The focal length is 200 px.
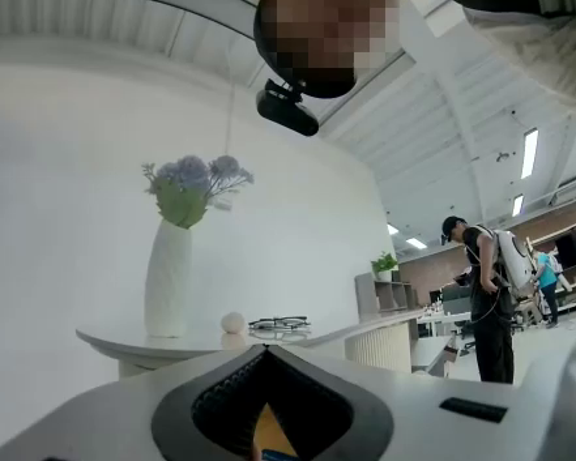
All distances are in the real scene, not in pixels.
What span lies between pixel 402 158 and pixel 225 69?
95.31 inches

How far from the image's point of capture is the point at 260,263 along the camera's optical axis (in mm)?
956

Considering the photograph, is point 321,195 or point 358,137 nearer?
point 321,195

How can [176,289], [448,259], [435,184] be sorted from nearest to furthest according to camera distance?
1. [176,289]
2. [435,184]
3. [448,259]

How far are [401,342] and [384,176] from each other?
2764 millimetres

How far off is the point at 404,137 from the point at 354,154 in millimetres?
661

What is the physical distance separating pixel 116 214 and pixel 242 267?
58.4cm

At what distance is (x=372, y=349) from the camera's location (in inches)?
24.58

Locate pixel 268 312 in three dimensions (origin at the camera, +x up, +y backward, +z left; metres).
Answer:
(-0.393, -0.886, 0.089)

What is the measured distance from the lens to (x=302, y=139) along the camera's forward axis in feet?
5.41

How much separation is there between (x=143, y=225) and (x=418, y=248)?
6141 millimetres

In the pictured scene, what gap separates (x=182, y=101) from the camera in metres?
0.99

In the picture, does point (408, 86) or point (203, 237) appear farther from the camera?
point (408, 86)

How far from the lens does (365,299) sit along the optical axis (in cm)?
134.5

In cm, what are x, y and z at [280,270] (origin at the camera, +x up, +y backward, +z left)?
(-21.3, -101.7, 4.0)

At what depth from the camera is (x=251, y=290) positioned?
0.87 meters

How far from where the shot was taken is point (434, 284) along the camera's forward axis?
15.187 feet

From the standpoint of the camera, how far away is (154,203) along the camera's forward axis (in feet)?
2.38

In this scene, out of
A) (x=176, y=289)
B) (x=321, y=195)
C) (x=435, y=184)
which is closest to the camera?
(x=176, y=289)

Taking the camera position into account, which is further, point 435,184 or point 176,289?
point 435,184

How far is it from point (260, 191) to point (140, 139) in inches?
27.15

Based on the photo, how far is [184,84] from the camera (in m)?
1.05

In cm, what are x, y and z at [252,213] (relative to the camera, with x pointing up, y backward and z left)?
(9.2, -103.2, 18.6)
